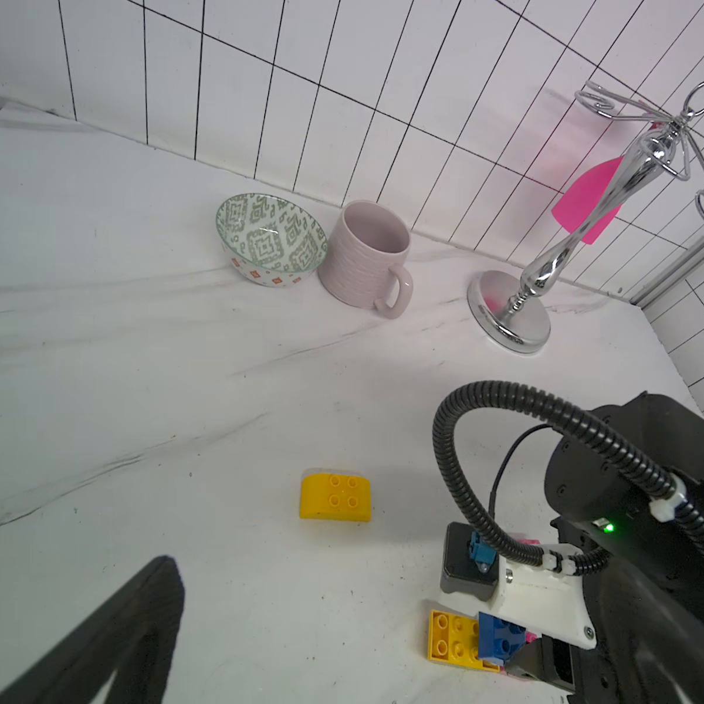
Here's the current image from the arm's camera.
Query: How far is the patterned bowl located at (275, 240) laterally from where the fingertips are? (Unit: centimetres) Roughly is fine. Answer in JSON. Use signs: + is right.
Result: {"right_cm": -14}
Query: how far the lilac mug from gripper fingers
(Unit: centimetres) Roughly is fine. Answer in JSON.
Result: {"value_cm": 39}
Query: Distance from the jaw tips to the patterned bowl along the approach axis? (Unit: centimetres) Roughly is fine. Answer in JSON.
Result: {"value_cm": 40}
